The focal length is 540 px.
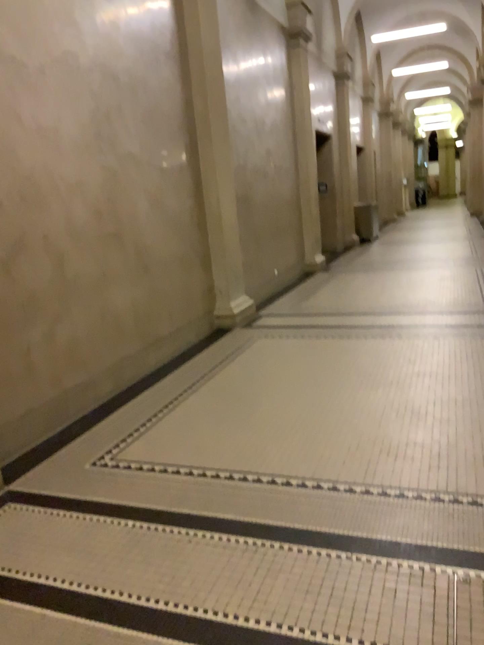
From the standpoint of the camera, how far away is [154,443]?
3.25 metres

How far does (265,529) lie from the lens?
7.63 ft

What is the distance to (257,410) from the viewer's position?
3570 millimetres

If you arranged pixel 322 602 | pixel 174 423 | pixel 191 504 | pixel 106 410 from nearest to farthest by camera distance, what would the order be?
pixel 322 602, pixel 191 504, pixel 174 423, pixel 106 410

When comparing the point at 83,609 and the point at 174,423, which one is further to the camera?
the point at 174,423

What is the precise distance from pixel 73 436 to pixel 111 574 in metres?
1.48

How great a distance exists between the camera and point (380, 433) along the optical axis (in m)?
3.08

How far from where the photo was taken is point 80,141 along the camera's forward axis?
4.09m

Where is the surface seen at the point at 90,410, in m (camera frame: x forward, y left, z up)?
(3.89, 1.08, -0.69)

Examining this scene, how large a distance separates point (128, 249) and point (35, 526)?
106 inches

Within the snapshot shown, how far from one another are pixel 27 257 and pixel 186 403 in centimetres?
145

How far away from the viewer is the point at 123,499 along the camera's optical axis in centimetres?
269

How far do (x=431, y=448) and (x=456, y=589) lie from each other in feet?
3.41

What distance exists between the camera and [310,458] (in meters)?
2.88

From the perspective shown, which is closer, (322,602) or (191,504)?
(322,602)

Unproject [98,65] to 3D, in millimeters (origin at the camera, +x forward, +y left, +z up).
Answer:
(4297, 1133, 1986)

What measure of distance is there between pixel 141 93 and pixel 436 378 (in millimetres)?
3535

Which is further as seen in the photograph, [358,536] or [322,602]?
[358,536]

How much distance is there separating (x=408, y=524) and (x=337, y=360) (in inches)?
87.7

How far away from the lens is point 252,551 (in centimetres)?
218

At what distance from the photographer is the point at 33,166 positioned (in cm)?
360

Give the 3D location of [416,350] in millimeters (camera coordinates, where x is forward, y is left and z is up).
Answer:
(4465, -1445, -288)

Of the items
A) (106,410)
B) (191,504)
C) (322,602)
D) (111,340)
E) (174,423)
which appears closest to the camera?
(322,602)
